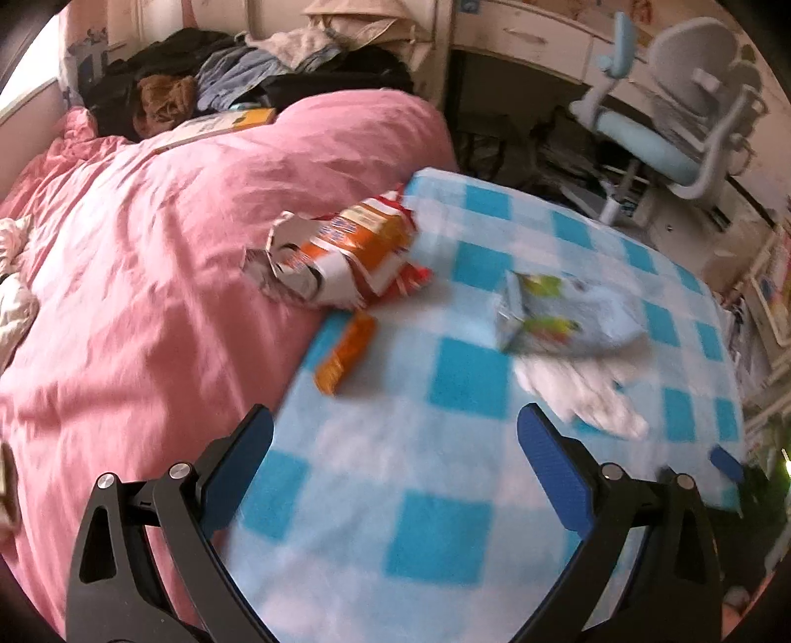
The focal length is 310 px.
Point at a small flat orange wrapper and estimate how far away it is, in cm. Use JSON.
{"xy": [346, 352], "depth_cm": 18.6}
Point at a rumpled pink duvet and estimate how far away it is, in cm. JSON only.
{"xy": [148, 277], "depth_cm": 17.5}
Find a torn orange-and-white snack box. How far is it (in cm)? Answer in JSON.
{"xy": [342, 257], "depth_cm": 19.5}
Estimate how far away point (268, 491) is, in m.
0.145
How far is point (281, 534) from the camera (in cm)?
13.1
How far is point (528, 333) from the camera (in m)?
0.186
